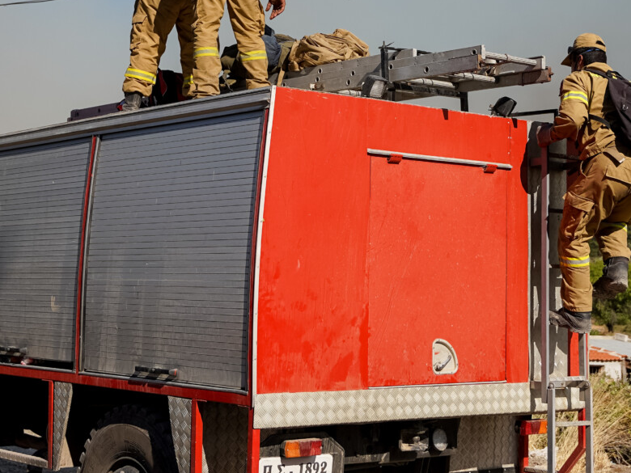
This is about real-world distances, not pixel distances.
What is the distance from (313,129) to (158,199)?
3.66 feet

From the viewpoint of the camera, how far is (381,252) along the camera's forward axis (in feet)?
19.1

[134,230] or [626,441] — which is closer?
[134,230]

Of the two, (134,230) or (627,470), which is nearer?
(134,230)

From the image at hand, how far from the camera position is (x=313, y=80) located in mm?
7305

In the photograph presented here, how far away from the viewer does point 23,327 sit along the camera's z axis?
284 inches

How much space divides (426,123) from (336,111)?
24.8 inches

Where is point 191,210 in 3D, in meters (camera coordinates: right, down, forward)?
(-0.68, -0.15, 5.92)

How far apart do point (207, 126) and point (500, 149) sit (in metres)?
1.75

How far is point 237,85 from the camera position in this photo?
7.63m

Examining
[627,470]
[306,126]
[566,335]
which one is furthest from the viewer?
[627,470]

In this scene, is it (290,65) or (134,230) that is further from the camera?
(290,65)

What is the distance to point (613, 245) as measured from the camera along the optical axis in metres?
6.87

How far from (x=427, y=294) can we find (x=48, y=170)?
110 inches

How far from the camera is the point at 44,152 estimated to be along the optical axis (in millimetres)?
7298

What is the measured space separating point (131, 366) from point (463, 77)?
104 inches

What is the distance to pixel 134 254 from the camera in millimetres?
6304

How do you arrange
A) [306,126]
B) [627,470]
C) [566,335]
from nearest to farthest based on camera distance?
[306,126] → [566,335] → [627,470]

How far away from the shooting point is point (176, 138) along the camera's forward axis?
611 centimetres

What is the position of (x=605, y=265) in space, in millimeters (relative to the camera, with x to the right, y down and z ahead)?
(1873, 181, 7005)

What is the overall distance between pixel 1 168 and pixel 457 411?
3776 mm

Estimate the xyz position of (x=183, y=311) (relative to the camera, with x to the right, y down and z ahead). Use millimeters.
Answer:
(-716, 400, 5880)

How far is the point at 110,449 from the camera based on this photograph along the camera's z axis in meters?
6.41
